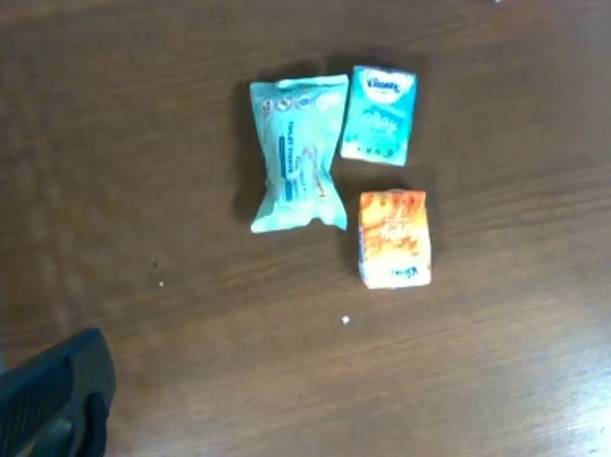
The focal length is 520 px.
If a card slides sideways across the lens and the pale green packet at (297, 105) is still visible after the orange packet at (392, 210) is hidden, which side did the card come from, left or right?
A: right
B: left
-> A: right
In a left-right flipped copy of this picture, which side would the orange packet at (392, 210) be on relative to the pale green packet at (297, 105), left or right?
A: right
B: left
-> B: left
